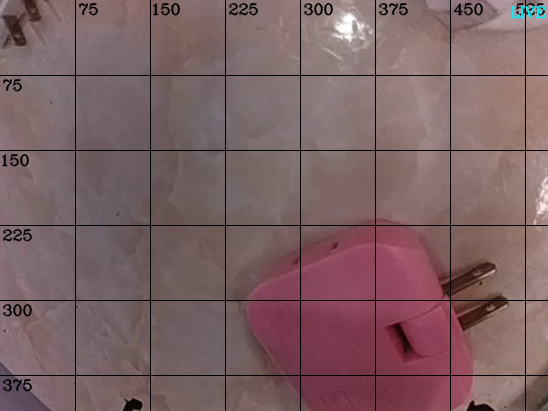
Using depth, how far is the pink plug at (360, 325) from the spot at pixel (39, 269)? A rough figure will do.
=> around 161mm
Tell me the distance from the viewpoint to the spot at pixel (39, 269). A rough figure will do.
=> around 181mm
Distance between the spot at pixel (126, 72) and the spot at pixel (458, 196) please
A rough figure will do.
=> around 110mm
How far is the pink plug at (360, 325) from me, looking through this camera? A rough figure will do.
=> around 107mm
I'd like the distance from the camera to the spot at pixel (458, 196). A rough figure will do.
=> around 101mm
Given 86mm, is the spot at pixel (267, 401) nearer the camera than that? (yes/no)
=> no
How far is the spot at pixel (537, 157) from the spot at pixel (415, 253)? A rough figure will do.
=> around 42mm
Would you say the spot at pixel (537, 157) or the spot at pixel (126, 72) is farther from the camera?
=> the spot at pixel (126, 72)
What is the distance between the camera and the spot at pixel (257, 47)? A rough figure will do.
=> around 107mm
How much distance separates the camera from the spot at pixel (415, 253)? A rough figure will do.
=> around 99mm
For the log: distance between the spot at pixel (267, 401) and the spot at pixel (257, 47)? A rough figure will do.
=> around 134mm
